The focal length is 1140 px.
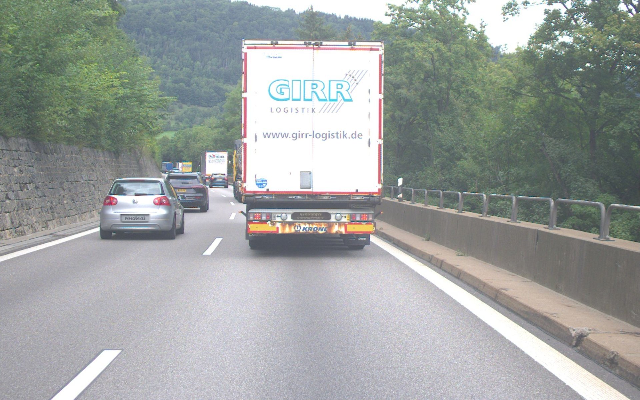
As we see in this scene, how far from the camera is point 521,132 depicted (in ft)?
136

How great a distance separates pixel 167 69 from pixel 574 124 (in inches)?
943

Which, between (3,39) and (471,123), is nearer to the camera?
(3,39)

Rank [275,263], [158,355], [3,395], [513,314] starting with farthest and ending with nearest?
1. [275,263]
2. [513,314]
3. [158,355]
4. [3,395]

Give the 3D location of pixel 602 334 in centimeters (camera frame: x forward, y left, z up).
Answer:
(1005, -250, -121)

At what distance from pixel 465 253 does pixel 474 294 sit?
6.07m

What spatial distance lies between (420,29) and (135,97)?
14.4 meters

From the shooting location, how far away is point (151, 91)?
5351 cm

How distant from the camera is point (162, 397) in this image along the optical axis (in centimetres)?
788

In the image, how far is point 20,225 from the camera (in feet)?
83.9

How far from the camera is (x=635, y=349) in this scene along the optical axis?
925 cm

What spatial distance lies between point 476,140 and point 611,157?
11666 millimetres

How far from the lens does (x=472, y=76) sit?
5374 centimetres

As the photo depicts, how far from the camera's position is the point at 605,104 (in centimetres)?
3463

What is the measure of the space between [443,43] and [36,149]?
26.4m

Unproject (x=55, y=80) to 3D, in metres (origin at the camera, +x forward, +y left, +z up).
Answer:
(30.42, 6.99, 3.05)

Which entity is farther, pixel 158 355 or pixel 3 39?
pixel 3 39

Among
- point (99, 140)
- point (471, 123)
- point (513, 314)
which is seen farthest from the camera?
point (471, 123)

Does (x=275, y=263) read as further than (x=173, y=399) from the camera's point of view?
Yes

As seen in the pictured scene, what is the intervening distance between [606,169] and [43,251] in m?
19.6

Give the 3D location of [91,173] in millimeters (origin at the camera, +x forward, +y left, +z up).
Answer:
(37756, 7480, 747)

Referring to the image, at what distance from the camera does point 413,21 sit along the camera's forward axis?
5308 cm

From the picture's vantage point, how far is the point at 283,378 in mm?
8585
